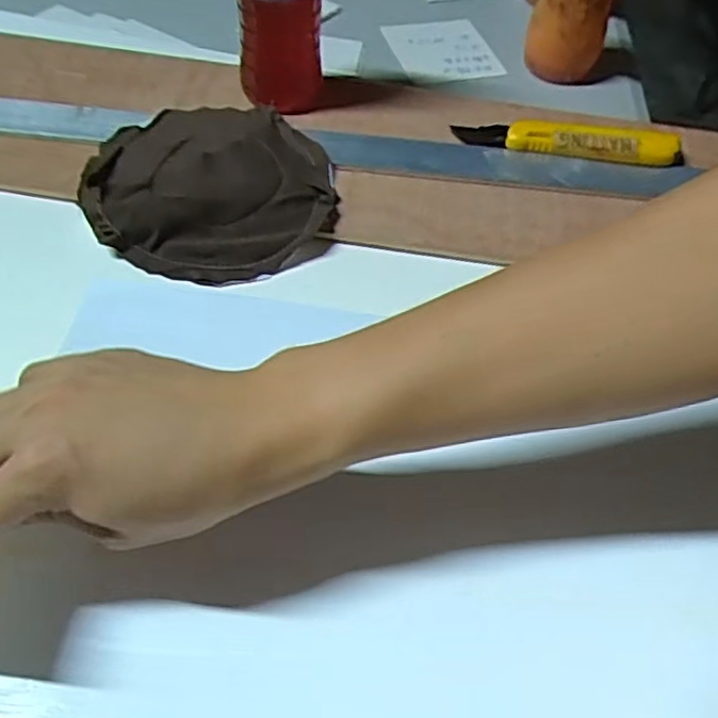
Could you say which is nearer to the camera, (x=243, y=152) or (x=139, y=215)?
(x=139, y=215)

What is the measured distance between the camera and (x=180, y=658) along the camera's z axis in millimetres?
316

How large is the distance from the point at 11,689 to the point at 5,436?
0.115m

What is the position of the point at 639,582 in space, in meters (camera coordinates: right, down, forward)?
(0.134, 0.107, 0.346)

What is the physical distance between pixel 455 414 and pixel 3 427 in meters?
0.175

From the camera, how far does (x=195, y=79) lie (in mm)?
580

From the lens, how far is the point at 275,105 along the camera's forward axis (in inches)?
21.76

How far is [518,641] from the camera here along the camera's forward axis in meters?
0.330

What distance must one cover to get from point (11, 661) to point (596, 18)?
60.4cm

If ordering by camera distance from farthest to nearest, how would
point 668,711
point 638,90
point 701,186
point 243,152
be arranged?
point 638,90 > point 243,152 > point 668,711 > point 701,186

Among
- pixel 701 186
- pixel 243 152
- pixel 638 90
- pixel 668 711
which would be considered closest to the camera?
pixel 701 186

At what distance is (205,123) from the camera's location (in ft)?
1.716

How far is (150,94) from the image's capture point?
0.563 m

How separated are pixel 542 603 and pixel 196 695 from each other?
0.161 metres

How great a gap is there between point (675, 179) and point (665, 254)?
1.015 ft

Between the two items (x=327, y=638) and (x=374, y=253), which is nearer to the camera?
(x=327, y=638)

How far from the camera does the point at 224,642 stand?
1.051ft

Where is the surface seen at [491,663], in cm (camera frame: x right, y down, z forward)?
(6.0, 13.7, 32.6)

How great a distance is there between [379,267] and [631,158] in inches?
8.32

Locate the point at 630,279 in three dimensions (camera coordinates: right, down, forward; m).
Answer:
(0.098, -0.029, 0.262)

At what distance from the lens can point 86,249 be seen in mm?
478

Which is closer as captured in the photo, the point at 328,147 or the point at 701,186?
the point at 701,186

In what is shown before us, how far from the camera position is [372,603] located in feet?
1.099
